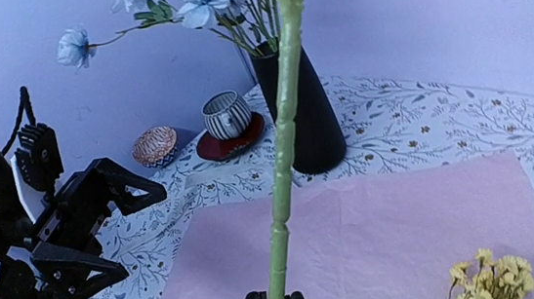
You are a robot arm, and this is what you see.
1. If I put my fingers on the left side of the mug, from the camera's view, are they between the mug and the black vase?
No.
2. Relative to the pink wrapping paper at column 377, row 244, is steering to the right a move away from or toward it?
Toward.
